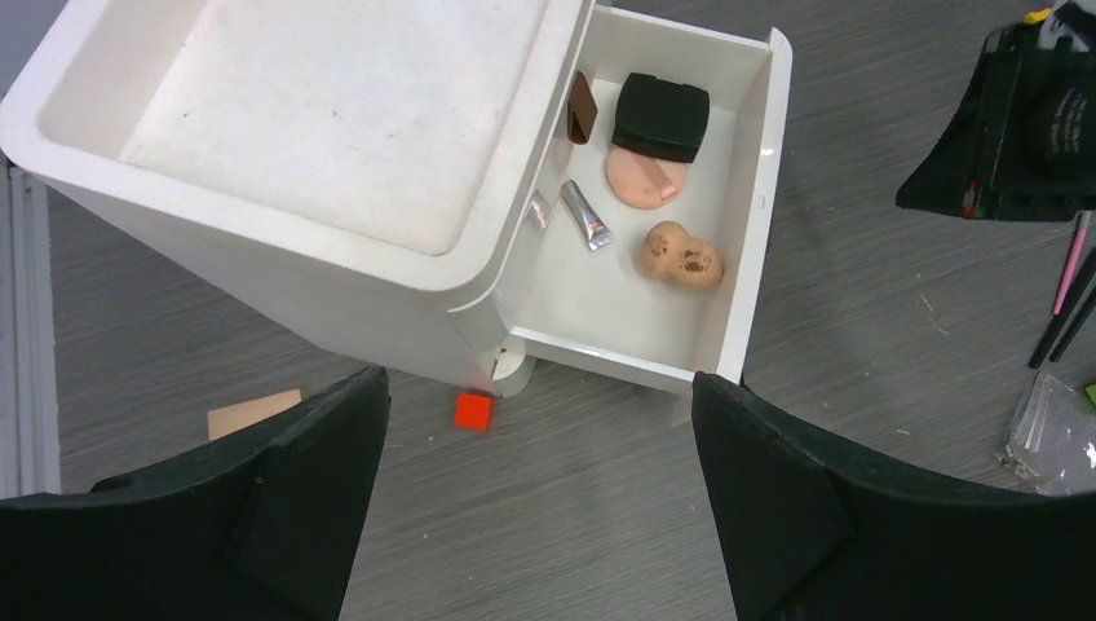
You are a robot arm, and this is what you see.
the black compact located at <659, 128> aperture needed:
64mm.
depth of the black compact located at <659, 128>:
394mm.
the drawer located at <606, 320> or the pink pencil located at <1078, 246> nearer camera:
The drawer.
